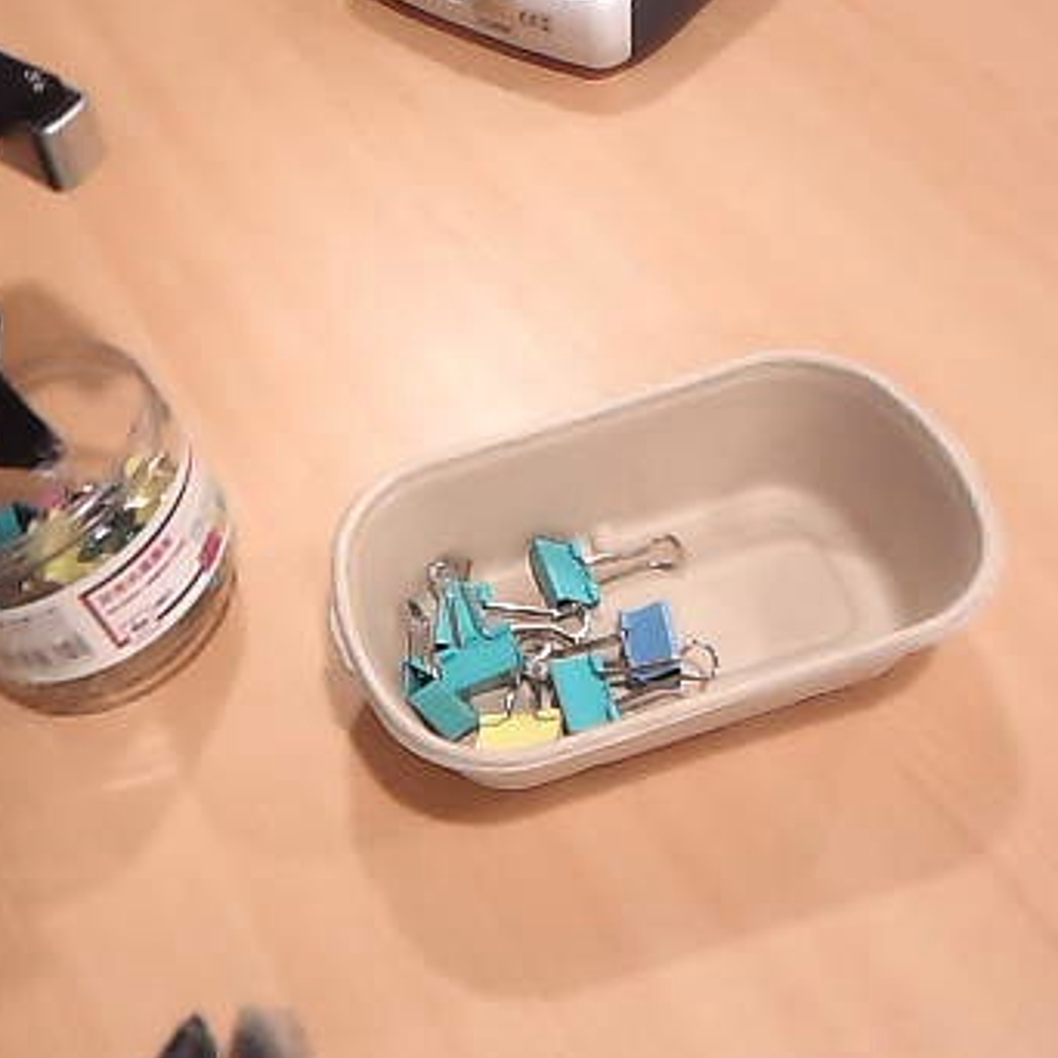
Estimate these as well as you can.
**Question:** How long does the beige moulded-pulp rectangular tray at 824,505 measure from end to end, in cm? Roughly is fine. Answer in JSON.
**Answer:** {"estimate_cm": 19}

